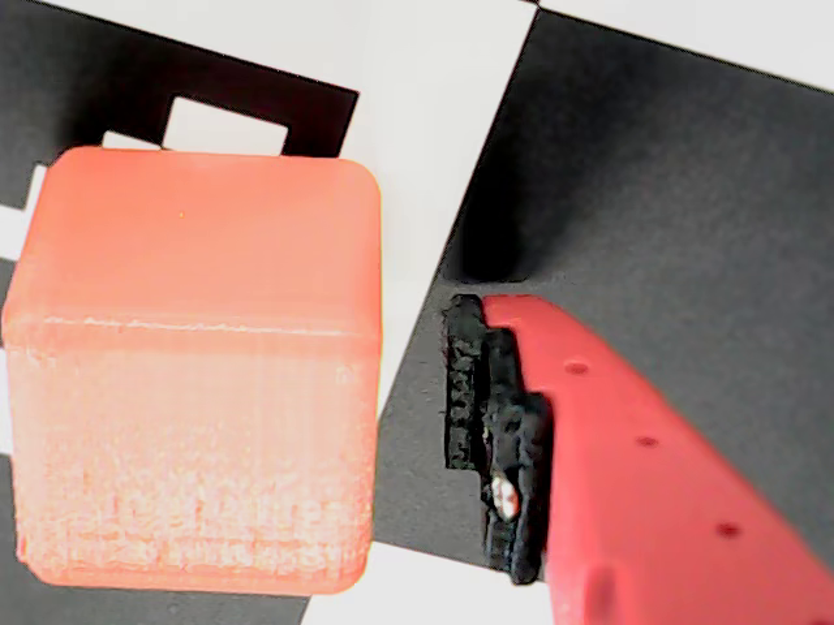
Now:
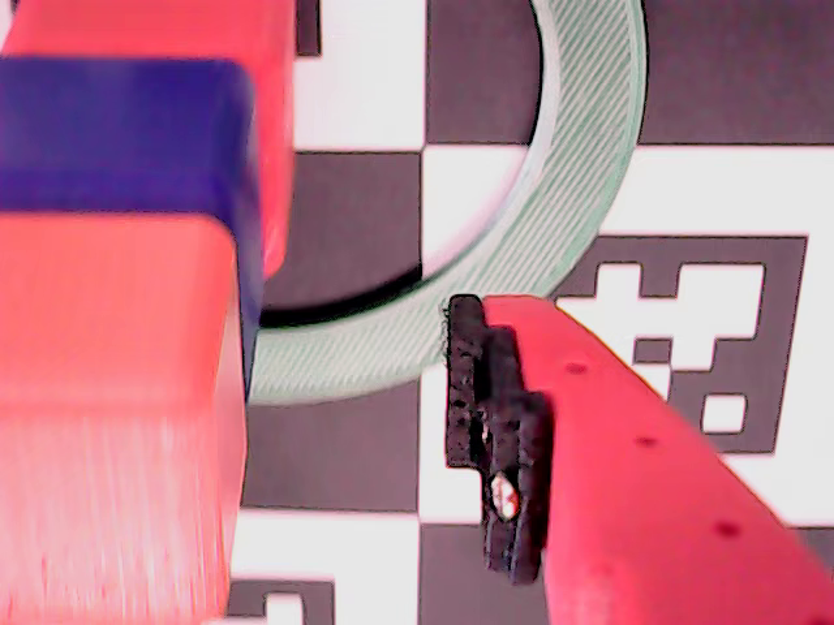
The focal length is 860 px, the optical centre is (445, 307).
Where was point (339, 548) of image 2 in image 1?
out of view
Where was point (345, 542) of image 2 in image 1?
out of view
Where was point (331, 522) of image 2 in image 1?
out of view
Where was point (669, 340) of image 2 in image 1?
out of view
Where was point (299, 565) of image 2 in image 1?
out of view
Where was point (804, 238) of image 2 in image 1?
out of view
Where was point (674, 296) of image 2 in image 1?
out of view
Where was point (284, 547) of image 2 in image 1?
out of view
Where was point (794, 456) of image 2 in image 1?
out of view
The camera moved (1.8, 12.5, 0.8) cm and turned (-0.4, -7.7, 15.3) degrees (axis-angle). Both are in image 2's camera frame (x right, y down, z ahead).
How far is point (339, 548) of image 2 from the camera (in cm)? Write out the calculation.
Same point in image 1: out of view, so can't triangulate
Depth by eye ≈ 11.9 cm
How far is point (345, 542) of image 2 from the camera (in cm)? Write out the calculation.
Same point in image 1: out of view, so can't triangulate
Depth by eye ≈ 11.9 cm
